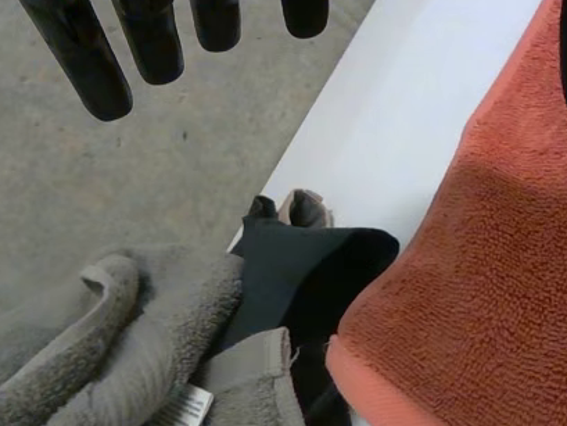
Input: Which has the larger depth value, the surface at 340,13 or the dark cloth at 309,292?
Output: the surface at 340,13
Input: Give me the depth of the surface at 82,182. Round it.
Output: ~56cm
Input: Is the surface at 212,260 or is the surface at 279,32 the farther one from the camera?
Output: the surface at 279,32
